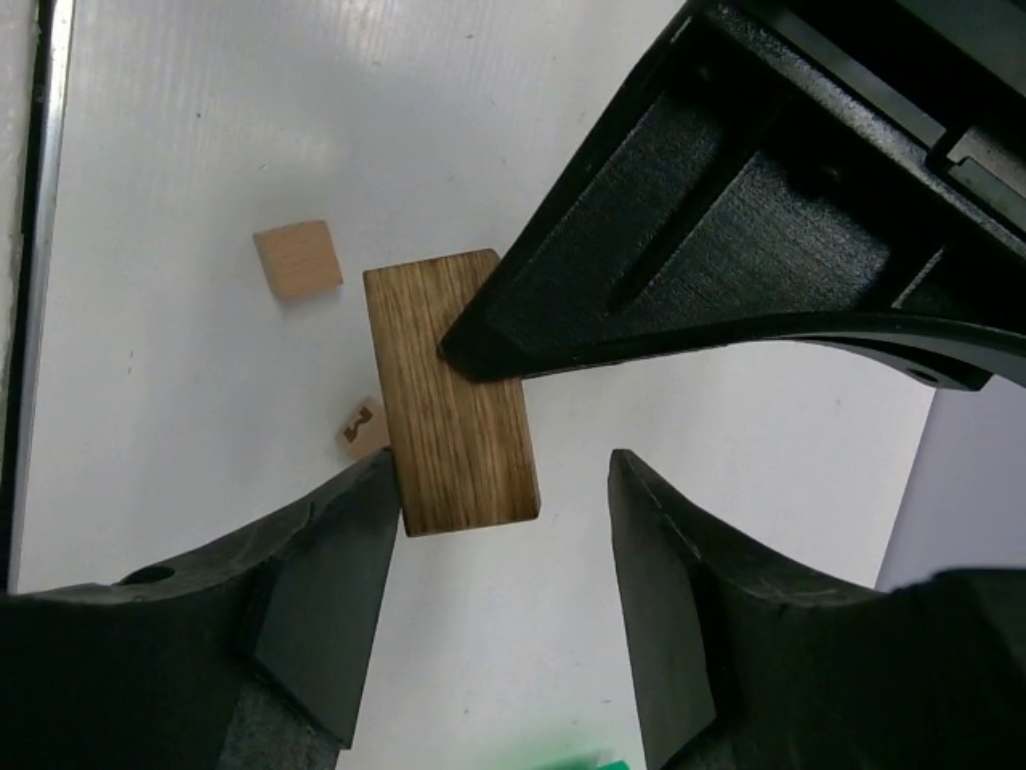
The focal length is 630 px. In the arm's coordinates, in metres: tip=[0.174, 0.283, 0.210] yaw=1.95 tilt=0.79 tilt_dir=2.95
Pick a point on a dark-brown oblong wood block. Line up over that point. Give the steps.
Dark-brown oblong wood block: at (460, 437)
Spot straight below the gripper: (503, 460)
Error right in the picture ≈ -0.014 m
Error up in the picture ≈ 0.009 m
Picture right, in the arm's axes = (cos(yaw), sin(yaw)) = (cos(1.95), sin(1.95)) = (-0.370, 0.929)
Picture up, in the arm's axes = (-sin(yaw), cos(yaw)) = (-0.929, -0.370)
Move = error right · picture right + error up · picture up = -0.014 · (-0.370, 0.929) + 0.009 · (-0.929, -0.370) = (-0.003, -0.016) m
Target = tip + move = (0.174, 0.283) + (-0.003, -0.016) = (0.171, 0.267) m
Distance to move = √((-0.003)² + (-0.016)²) = 0.016 m
Lined up before moving (within 0.02 m)? 0.016 < 0.02, so yes
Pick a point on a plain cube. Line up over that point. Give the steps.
Plain cube: at (297, 252)
Spot straight below the gripper: (503, 460)
Error right in the picture ≈ -0.018 m
Error up in the picture ≈ 0.044 m
Picture right, in the arm's axes = (cos(yaw), sin(yaw)) = (cos(1.95), sin(1.95)) = (-0.370, 0.929)
Picture up, in the arm's axes = (-sin(yaw), cos(yaw)) = (-0.929, -0.370)
Move = error right · picture right + error up · picture up = -0.018 · (-0.370, 0.929) + 0.044 · (-0.929, -0.370) = (-0.034, -0.033) m
Target = tip + move = (0.174, 0.283) + (-0.034, -0.033) = (0.140, 0.250) m
Distance to move = √((-0.034)² + (-0.033)²) = 0.047 m
Lined up before moving (within 0.02 m)? 0.047 ≥ 0.02, so no
